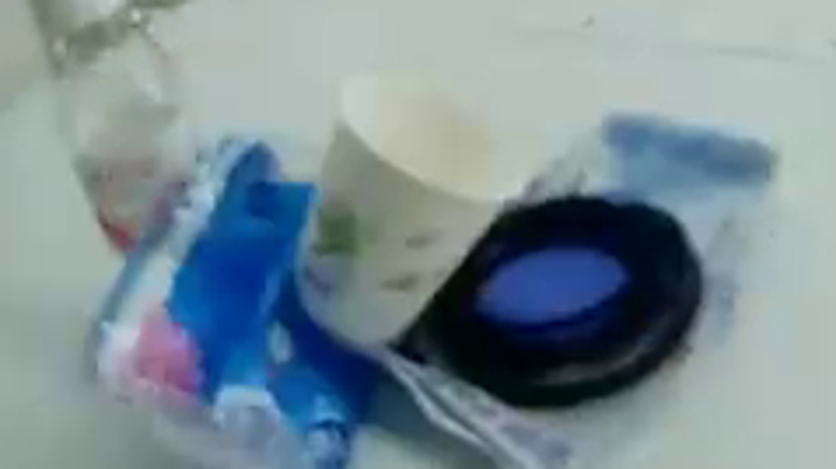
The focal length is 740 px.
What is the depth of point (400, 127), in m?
0.25
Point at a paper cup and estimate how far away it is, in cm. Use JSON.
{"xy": [414, 183], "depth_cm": 24.4}
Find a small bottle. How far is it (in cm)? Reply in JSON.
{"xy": [120, 99], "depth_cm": 25.7}
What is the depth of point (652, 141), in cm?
36.9
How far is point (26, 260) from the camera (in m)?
0.40
